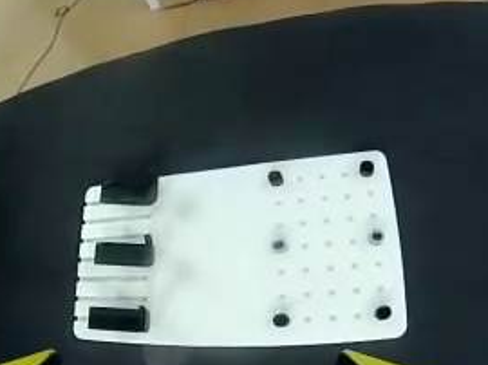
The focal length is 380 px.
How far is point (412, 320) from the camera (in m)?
0.265
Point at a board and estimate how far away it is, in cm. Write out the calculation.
Location: (255, 257)
Edges: (225, 168), (243, 346)
Apparent span = sqrt((243 - 225)^2 + (346 - 168)^2) = 179 px
Actual span: about 15.8 cm
Depth = focal length * actual span / apparent span = 380 * 15.8 / 179 = 33.5 cm
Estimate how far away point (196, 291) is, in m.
0.323
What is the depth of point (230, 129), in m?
0.367
